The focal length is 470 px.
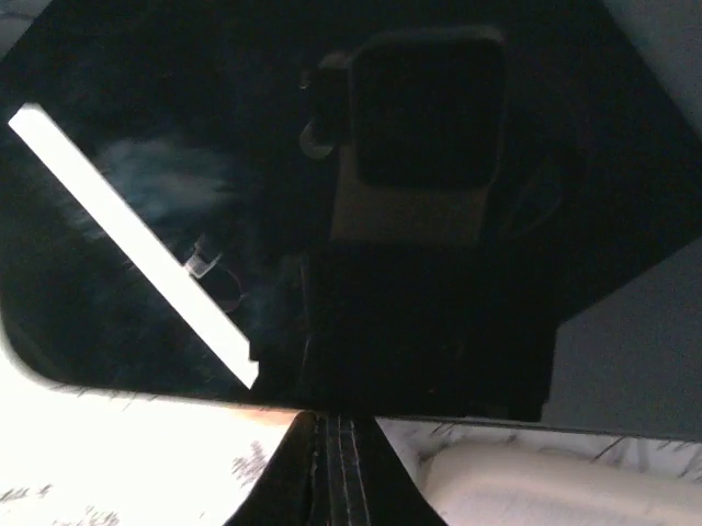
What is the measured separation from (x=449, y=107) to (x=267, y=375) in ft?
0.20

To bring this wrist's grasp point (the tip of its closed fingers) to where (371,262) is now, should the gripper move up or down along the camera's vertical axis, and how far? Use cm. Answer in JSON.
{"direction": "up", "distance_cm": 3.5}

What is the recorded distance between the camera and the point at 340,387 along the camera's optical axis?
3.60 inches

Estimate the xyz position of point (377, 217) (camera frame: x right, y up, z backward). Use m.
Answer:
(0.005, 0.008, -0.084)

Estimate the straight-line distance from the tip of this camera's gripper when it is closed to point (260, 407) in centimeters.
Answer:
1.7

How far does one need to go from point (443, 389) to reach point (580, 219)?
3.8cm

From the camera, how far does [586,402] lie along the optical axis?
8.8 cm

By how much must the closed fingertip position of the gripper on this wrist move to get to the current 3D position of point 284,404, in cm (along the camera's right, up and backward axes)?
(-1.1, 0.6, 0.0)

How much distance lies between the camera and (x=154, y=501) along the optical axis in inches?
4.17

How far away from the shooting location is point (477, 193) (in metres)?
0.08

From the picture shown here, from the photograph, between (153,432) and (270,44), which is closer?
(270,44)

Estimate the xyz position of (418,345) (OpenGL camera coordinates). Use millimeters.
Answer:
(12, -15, -88)

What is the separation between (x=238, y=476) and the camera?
102mm

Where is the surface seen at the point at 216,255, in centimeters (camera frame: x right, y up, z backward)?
(-2.5, 0.1, -8.7)

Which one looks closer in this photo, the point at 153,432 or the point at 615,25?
the point at 615,25

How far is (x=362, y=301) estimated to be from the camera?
88 mm

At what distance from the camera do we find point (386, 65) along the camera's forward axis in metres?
0.08

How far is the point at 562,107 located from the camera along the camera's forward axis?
0.250 feet

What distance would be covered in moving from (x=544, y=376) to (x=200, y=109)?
77mm

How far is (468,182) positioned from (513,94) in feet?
0.05

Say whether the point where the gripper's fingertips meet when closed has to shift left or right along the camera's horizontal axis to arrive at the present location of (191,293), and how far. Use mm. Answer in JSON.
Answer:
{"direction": "left", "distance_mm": 28}

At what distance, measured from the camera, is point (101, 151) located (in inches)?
3.26
